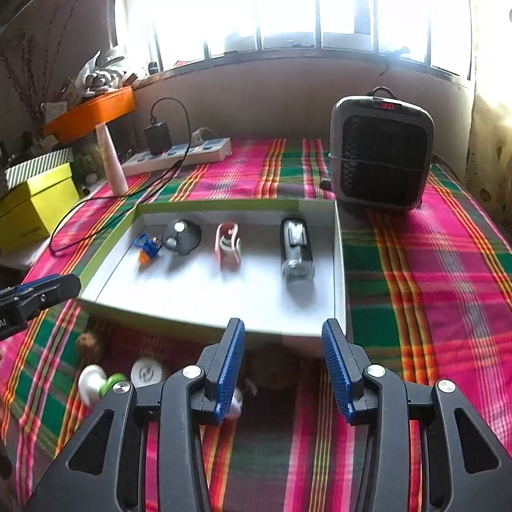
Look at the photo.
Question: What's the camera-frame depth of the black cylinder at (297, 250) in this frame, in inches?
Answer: 8.0 in

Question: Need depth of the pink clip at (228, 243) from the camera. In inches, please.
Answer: 8.8 in

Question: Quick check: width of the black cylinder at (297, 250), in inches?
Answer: 1.0 in

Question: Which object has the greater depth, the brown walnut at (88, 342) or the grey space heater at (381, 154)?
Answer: the grey space heater

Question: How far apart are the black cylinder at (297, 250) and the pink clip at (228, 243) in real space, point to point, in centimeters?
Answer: 6.7 cm

